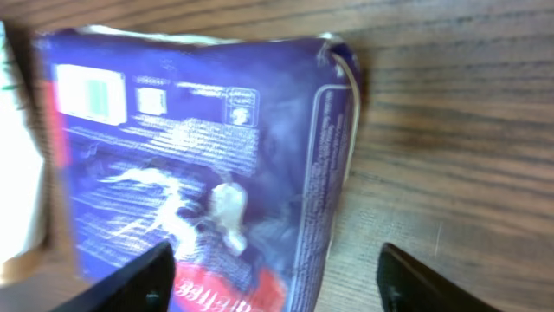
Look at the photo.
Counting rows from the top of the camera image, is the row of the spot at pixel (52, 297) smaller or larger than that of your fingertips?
larger
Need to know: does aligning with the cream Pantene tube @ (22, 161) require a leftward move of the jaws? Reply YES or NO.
YES
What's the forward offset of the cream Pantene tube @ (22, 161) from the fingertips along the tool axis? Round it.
~12 cm
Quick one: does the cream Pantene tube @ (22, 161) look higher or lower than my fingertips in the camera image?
higher
